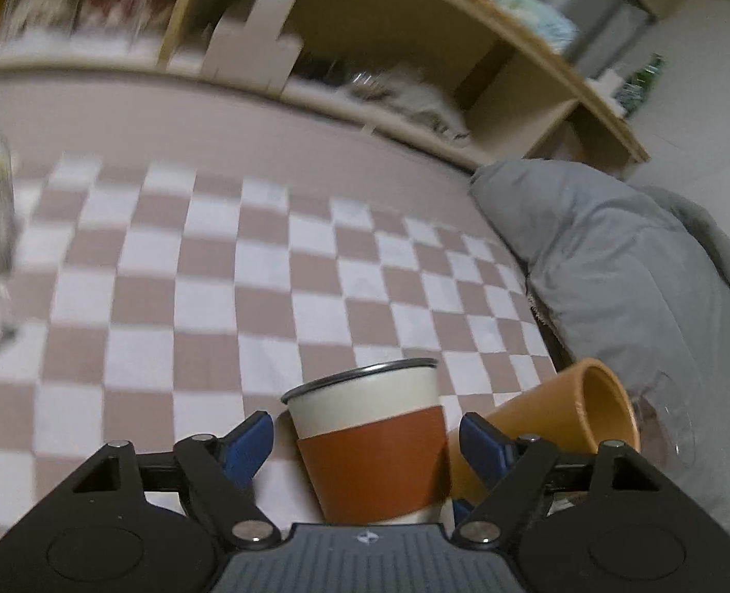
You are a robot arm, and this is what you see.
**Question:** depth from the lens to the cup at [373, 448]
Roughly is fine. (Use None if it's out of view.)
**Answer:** About 6 inches.

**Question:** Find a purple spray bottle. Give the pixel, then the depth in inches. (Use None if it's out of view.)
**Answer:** None

